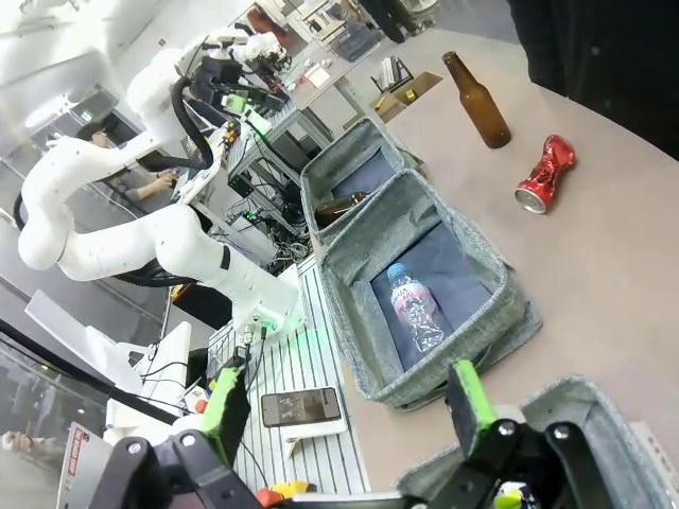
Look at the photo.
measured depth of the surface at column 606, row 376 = 12.7 inches.
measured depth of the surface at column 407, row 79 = 102.6 inches.
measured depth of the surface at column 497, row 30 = 108.5 inches.
